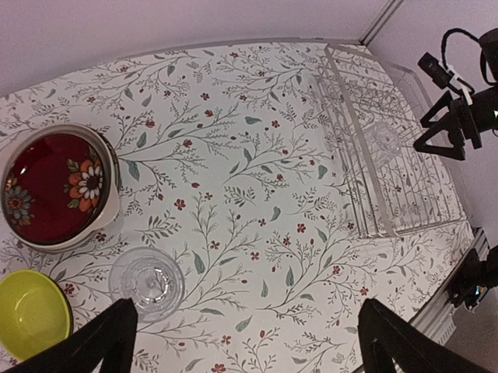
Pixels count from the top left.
Is the strip of image to the left of the lime-green bowl at pixel column 35, row 311 narrower than the strip to its right?
Yes

Which side of centre would the lime-green bowl at pixel column 35, row 311 appear on in a copy of this photo wrongly mirrored left-to-right twice, right or left?
Left

